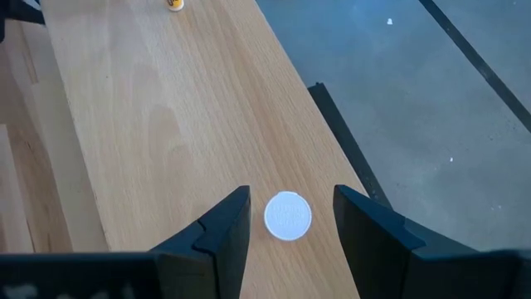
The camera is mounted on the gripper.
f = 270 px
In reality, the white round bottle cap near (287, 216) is 2.5cm wide.
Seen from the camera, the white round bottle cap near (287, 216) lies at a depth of 14.6cm.
